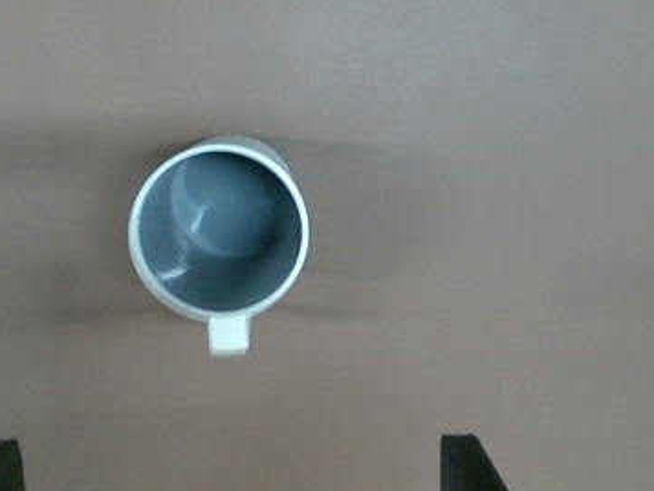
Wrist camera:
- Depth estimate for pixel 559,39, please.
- 40.4cm
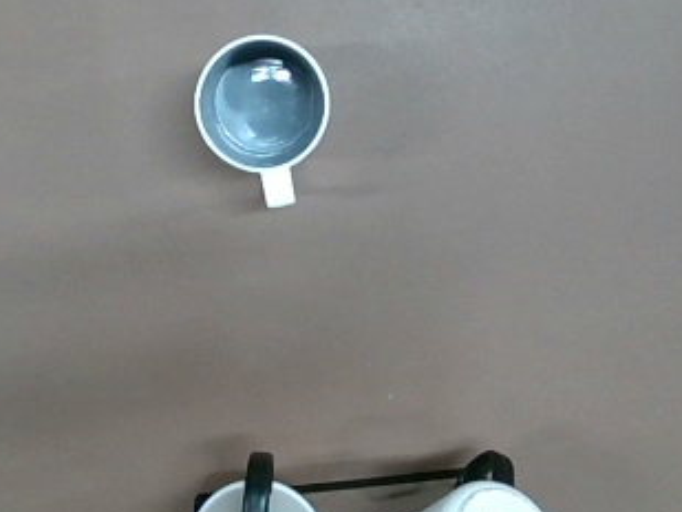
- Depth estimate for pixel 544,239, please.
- 63.9cm
